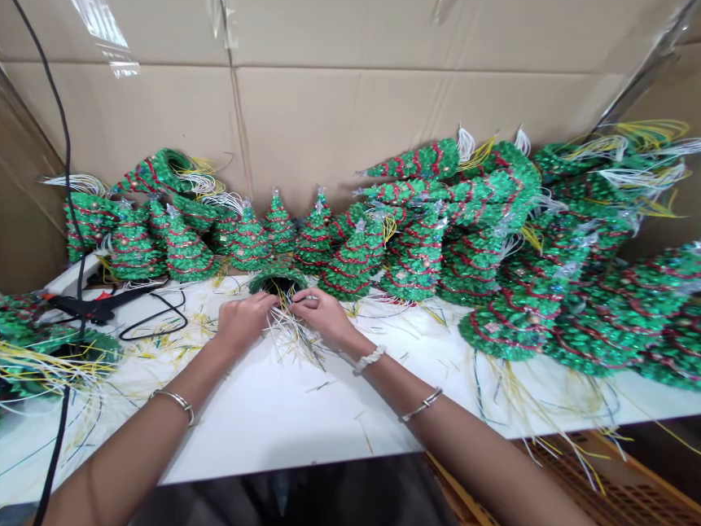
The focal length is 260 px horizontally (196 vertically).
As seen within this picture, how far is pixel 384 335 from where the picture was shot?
0.435 meters

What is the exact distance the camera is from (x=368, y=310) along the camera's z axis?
1.554ft

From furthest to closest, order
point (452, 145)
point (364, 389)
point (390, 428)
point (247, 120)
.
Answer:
point (452, 145), point (247, 120), point (364, 389), point (390, 428)

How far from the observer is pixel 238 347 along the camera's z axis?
325 millimetres

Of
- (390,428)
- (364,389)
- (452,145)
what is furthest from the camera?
(452,145)

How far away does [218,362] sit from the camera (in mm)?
299

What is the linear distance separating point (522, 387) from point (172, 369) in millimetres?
464

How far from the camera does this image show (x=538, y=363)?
1.425 ft

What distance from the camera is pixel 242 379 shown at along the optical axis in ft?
1.064

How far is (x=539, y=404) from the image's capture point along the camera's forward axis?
0.372 meters

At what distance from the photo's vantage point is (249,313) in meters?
0.333

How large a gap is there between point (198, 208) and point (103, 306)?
10.87 inches

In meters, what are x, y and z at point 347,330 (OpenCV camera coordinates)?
(-0.007, 0.120, 0.350)

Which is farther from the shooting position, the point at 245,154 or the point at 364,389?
the point at 245,154

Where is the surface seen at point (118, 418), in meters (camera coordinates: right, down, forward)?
(-0.265, 0.241, 0.251)

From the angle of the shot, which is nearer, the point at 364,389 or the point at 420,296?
the point at 364,389

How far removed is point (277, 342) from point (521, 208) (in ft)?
1.752

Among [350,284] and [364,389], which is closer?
[364,389]

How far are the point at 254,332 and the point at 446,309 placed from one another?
1.143 ft

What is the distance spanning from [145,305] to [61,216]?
292mm

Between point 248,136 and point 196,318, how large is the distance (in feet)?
1.520

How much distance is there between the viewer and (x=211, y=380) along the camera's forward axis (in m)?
0.292

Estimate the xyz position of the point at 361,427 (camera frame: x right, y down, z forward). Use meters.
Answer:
(0.010, 0.247, 0.305)
